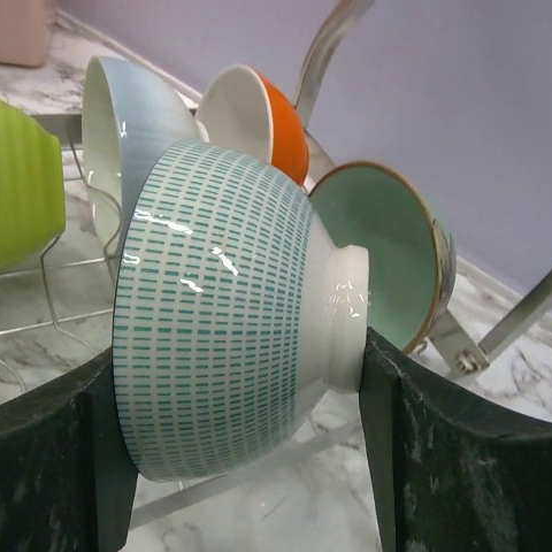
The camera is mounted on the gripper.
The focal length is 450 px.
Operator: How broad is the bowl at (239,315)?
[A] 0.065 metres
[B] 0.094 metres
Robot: [A] 0.065 metres
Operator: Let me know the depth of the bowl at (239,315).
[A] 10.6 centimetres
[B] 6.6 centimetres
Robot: [A] 10.6 centimetres
